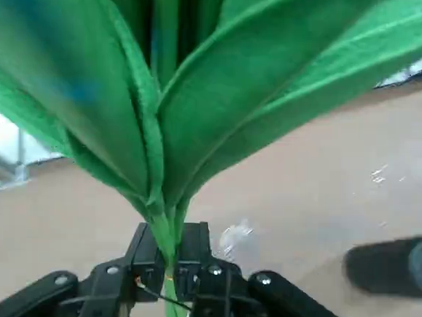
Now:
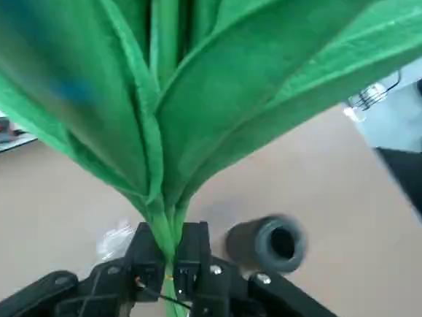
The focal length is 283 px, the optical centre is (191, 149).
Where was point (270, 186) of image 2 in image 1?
[396, 212]
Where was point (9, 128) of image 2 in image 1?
hidden
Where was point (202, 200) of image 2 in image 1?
[320, 213]
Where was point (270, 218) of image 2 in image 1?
[420, 237]
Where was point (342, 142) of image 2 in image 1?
out of view
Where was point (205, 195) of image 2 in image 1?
[324, 209]
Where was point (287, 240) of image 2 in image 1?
out of view
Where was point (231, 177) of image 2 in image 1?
[352, 196]
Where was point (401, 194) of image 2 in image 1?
out of view
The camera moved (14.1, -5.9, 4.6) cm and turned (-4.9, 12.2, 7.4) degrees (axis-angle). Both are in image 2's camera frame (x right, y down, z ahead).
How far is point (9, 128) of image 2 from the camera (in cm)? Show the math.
Same point in image 1: hidden, so can't triangulate
Estimated depth ≈ 60.4 cm
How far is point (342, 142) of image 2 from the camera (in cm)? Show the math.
Same point in image 1: out of view, so can't triangulate
Estimated depth ≈ 77.0 cm
